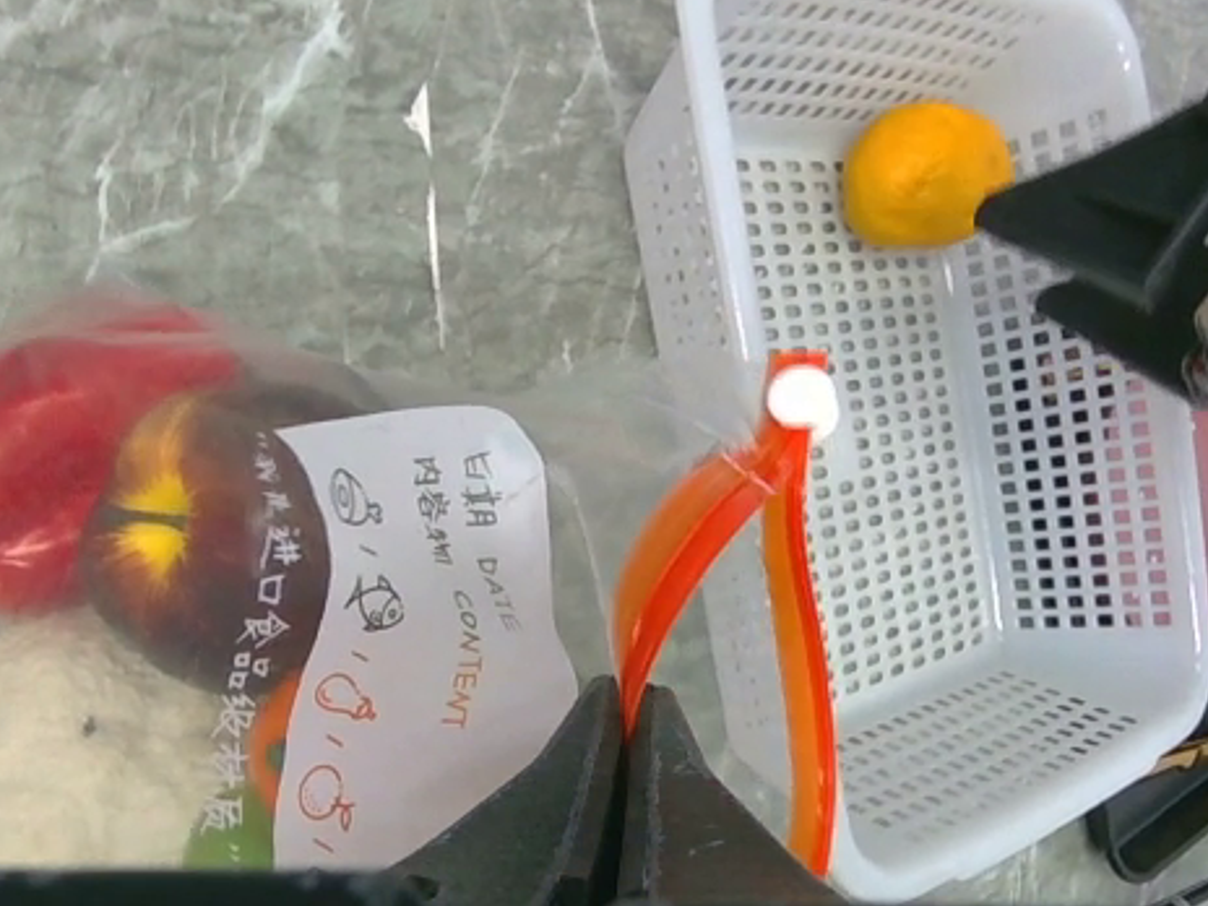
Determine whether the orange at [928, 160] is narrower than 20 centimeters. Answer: yes
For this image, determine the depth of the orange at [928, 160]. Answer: 44.8 centimeters
